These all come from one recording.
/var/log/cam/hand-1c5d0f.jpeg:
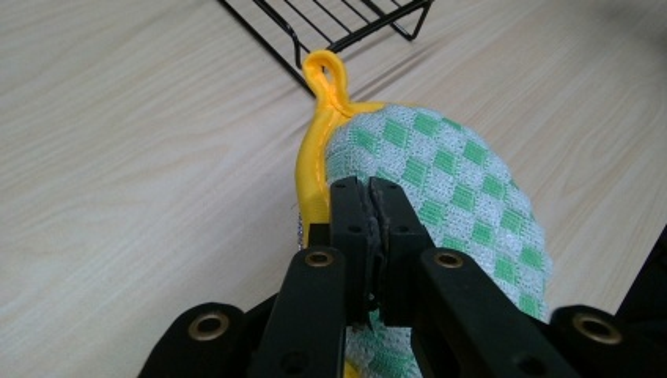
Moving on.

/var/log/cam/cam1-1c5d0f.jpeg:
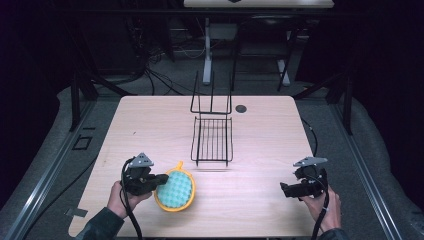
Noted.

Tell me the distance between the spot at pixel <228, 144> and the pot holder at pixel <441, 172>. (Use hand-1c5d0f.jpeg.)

13.6 cm.

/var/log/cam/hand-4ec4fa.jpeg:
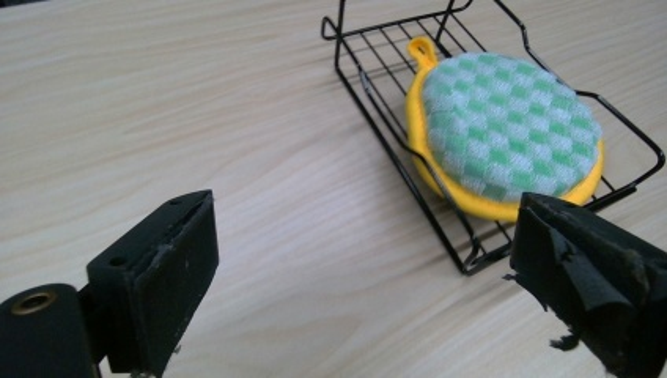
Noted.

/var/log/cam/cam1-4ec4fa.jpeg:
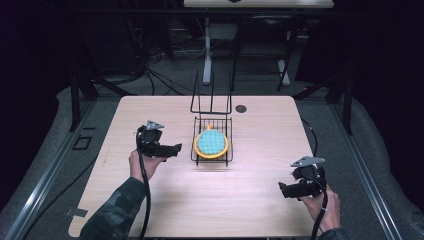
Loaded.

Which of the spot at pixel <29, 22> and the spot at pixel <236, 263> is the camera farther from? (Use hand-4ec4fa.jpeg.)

The spot at pixel <29, 22>.

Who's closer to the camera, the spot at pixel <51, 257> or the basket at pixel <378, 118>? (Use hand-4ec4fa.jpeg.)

The spot at pixel <51, 257>.

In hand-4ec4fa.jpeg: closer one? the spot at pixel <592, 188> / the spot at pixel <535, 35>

The spot at pixel <592, 188>.

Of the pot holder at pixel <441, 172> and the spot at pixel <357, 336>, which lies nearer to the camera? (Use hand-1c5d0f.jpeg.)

The spot at pixel <357, 336>.

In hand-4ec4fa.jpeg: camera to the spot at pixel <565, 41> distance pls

33.5 cm.

